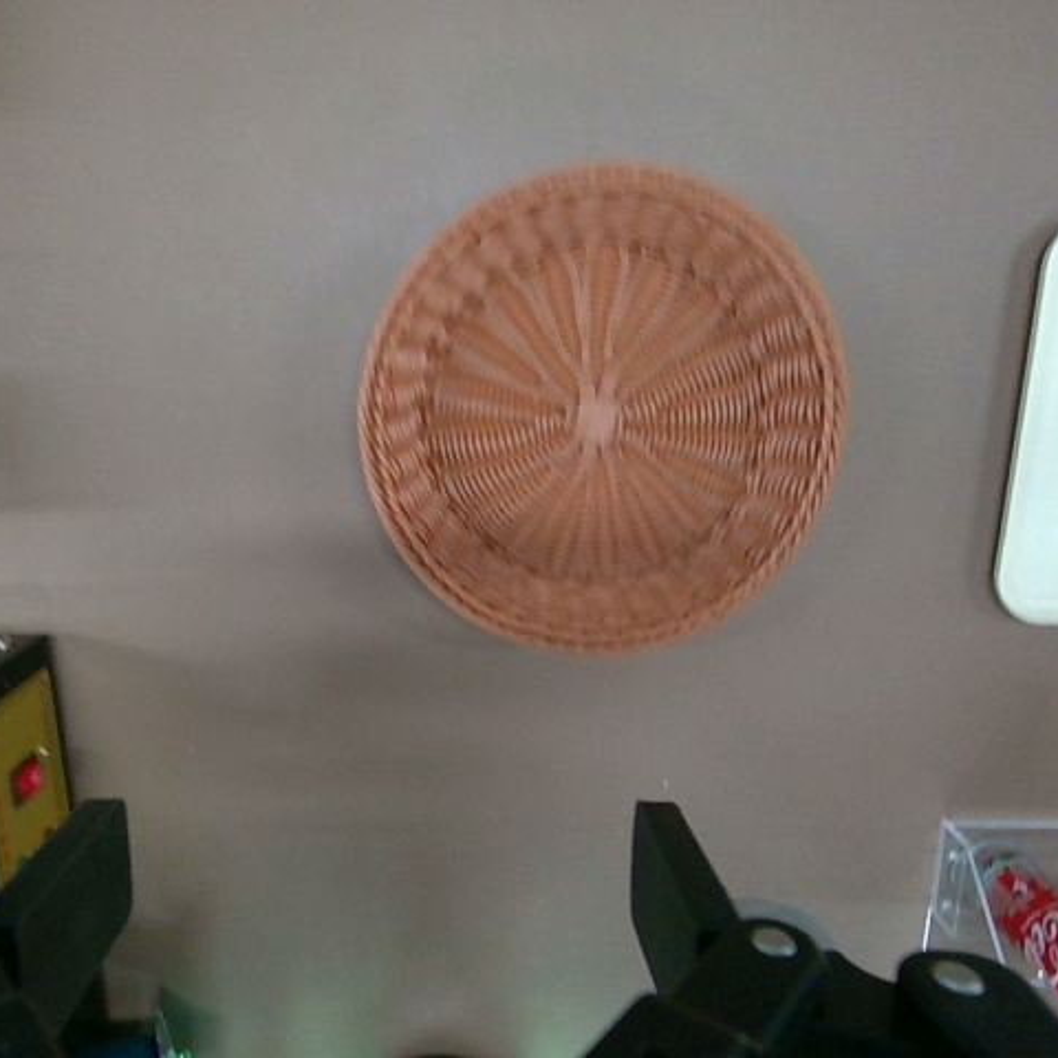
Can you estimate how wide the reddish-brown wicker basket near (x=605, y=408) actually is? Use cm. 28.6 centimeters wide.
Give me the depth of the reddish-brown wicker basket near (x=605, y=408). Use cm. 55.8 centimeters from the camera.
